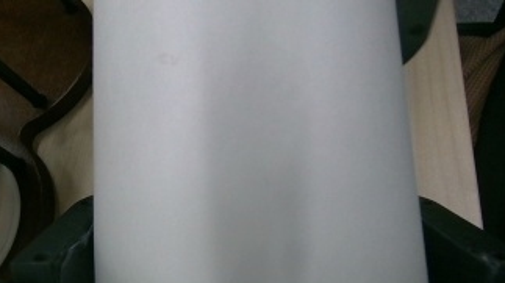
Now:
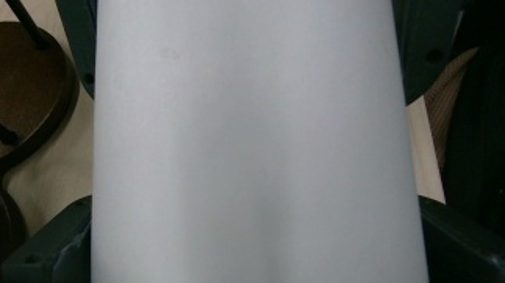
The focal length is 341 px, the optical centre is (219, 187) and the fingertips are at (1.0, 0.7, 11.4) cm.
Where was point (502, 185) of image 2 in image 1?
out of view
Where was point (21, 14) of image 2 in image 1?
out of view
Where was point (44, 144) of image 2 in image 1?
[72, 108]
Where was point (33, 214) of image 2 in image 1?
[62, 177]
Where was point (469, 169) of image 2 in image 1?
[504, 150]
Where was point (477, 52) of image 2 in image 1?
out of view
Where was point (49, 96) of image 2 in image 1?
[77, 60]
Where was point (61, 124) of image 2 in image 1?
[89, 89]
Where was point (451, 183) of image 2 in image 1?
[482, 164]
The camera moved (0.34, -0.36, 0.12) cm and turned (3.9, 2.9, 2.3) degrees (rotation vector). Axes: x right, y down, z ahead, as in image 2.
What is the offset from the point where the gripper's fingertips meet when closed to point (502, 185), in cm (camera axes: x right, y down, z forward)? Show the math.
Same point in image 1: out of view, so can't triangulate
Depth ~ 20.5 cm
Right of the camera ~ 17.3 cm
Down from the camera ~ -0.2 cm
From the fingertips = (right, down, depth) - fingertips = (17.3, -0.2, 20.5) - (1.0, 0.7, 11.4) = (16.3, -0.9, 9.1) cm
Between the fingers? no
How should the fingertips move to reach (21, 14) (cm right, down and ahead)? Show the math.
Same point in image 1: out of view, so can't triangulate
Depth ~ 18.2 cm
Right of the camera ~ -10.7 cm
Down from the camera ~ -9.4 cm
From the fingertips = (right, down, depth) - fingertips = (-10.7, -9.4, 18.2) - (1.0, 0.7, 11.4) = (-11.7, -10.1, 6.8) cm
Between the fingers? no
